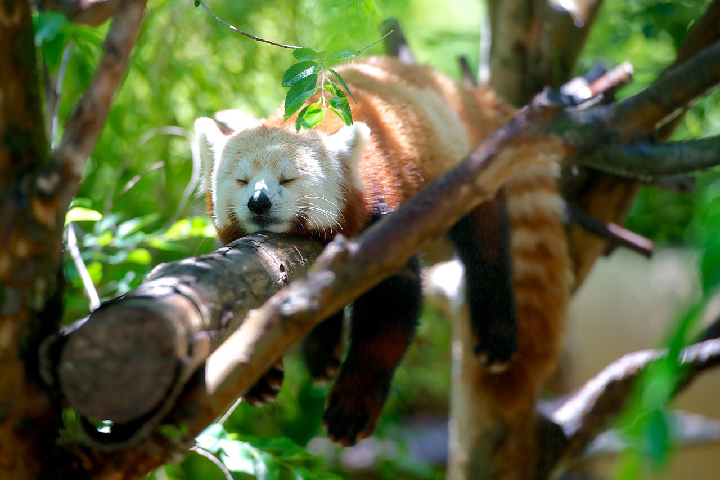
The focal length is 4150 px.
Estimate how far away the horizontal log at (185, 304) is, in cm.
381.6
